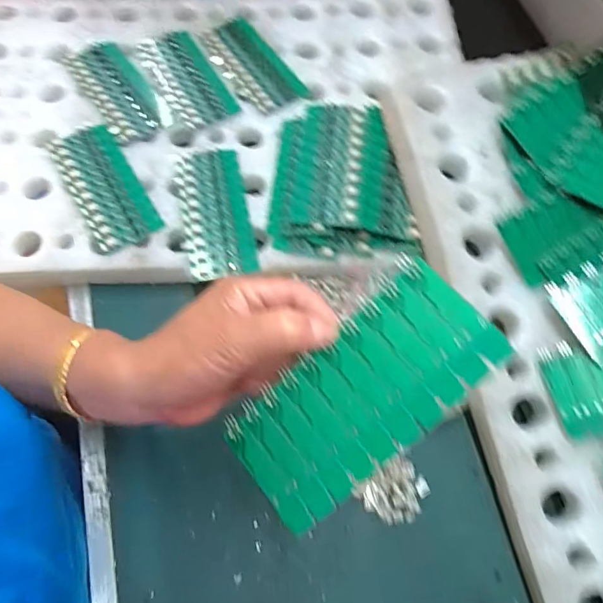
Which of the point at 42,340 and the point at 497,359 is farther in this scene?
the point at 42,340

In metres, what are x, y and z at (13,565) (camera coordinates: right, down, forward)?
(-0.150, 0.137, 0.227)

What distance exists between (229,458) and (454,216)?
0.927 feet

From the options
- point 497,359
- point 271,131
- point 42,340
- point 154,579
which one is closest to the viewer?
point 497,359

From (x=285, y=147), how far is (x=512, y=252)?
0.234 m

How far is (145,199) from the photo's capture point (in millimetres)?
431

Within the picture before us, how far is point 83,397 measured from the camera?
25.7 cm

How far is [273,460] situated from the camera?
240mm

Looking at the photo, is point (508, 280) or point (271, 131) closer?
point (508, 280)

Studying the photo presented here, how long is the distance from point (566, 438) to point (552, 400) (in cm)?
2.8

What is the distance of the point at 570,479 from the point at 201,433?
285 millimetres

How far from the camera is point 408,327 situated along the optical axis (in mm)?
231

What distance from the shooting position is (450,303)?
228 millimetres

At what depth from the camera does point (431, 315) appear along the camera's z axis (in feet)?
0.751

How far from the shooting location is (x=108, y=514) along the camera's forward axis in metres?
0.360

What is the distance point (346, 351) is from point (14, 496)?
200 mm

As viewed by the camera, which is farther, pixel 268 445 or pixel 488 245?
pixel 488 245

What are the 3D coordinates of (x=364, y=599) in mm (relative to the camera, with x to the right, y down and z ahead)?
(47, 230, 364)

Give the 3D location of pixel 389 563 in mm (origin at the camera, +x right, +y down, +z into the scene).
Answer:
(68, 207, 373)

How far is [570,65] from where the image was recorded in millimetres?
423

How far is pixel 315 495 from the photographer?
231 millimetres

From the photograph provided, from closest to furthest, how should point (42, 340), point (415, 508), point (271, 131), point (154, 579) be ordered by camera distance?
point (42, 340) → point (154, 579) → point (415, 508) → point (271, 131)

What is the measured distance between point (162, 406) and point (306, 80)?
41.8 centimetres
